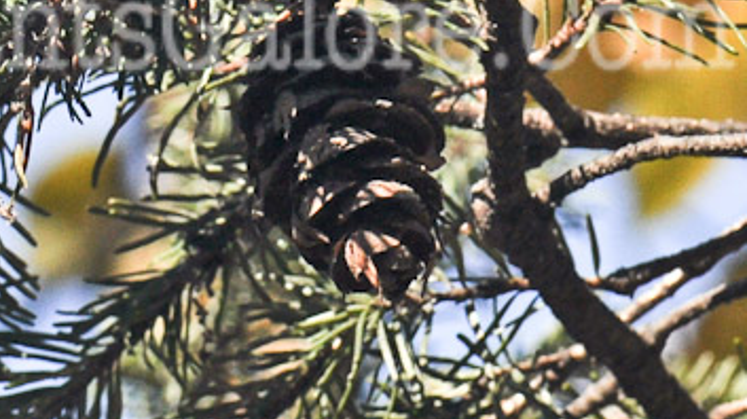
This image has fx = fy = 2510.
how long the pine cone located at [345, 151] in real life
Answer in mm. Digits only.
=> 63
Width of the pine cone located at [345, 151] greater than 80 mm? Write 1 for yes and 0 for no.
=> 0
